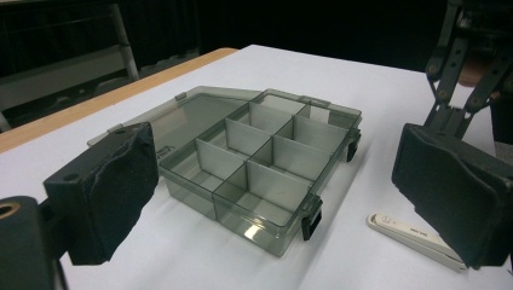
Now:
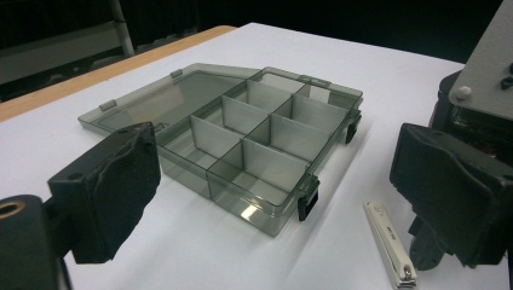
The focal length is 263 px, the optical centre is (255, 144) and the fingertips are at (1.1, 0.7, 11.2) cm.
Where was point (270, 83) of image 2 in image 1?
[271, 105]
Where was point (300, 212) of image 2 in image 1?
[304, 231]
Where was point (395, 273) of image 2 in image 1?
out of view
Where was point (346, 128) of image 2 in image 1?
[347, 147]
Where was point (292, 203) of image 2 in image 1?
[296, 223]
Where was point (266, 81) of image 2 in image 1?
[268, 103]
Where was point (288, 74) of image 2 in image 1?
[289, 95]
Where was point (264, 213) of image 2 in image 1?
[268, 233]
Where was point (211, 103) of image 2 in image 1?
[215, 126]
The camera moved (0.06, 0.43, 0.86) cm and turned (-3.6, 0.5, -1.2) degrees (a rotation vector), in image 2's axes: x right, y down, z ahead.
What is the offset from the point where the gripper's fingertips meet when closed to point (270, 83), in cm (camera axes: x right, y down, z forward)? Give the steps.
In image 1: (271, 105)
Lens distortion: small
With the camera's turn undone = (271, 105) rotated by (3.6, -0.5, 1.2) degrees = (270, 88)
Shift in y = 88 - 83 = 5 px, too small to triangulate
Depth by eye ~ 34.6 cm
Right of the camera = (x - centre x) * depth / focal length = (270 - 255) * 34.6 / 263 = 2.0 cm
Down from the camera = (y - centre y) * depth / focal length = (83 - 144) * 34.6 / 263 = -8.0 cm
Offset = (right, down, depth) - fingertips = (2.0, -8.0, 34.6) - (1.1, 0.7, 11.2) = (0.9, -8.7, 23.4) cm
Between the fingers? no
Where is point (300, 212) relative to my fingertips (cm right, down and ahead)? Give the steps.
In image 1: (304, 231)
Lens distortion: small
With the camera's turn undone = (304, 231) rotated by (3.6, -0.5, 1.2) degrees = (299, 214)
Shift in y = 214 - 212 = 2 px, too small to triangulate
Depth by eye ~ 20.2 cm
Right of the camera = (x - centre x) * depth / focal length = (300 - 255) * 20.2 / 263 = 3.5 cm
Down from the camera = (y - centre y) * depth / focal length = (212 - 144) * 20.2 / 263 = 5.2 cm
Offset = (right, down, depth) - fingertips = (3.5, 5.2, 20.2) - (1.1, 0.7, 11.2) = (2.4, 4.5, 9.0) cm
Between the fingers? no
